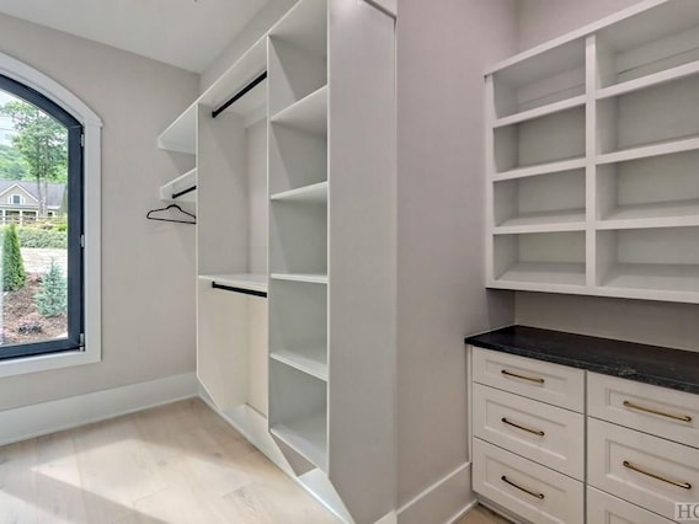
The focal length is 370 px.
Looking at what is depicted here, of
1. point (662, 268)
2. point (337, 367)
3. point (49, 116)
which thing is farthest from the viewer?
point (49, 116)

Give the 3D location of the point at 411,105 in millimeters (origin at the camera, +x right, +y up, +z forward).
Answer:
(264, 660, 1537)

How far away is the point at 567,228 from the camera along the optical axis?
5.27ft

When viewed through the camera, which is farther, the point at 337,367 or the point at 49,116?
the point at 49,116

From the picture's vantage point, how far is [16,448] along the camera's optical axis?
2.44 meters

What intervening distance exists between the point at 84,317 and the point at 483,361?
285 centimetres

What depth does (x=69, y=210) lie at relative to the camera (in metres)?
2.79

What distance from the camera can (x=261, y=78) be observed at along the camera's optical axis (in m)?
1.85

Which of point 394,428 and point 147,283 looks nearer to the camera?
point 394,428

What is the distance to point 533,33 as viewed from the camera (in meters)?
2.00

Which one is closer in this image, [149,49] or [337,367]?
[337,367]

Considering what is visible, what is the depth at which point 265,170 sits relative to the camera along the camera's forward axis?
7.52 ft

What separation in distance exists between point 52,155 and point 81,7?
102cm

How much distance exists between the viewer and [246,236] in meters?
2.47

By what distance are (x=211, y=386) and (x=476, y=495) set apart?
1.63 m

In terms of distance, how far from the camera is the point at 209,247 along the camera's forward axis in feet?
7.59

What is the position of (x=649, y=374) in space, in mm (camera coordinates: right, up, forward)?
(1067, -400, 1270)

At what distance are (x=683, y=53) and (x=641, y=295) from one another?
104 centimetres

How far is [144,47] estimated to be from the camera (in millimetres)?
2869

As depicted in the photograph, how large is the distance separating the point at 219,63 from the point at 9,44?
1.31 m

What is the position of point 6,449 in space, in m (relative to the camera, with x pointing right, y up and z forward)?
(-2.19, -1.20, 2.43)

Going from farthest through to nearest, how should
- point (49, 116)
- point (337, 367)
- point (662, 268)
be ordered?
point (49, 116), point (662, 268), point (337, 367)

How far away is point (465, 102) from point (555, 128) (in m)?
0.54
